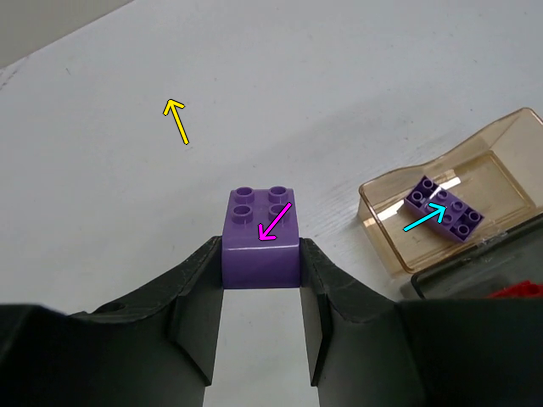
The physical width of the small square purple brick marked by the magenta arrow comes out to 3.1cm.
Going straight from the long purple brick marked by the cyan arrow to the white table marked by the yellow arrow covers 32.6cm.
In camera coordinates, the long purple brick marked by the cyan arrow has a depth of 29.7cm.
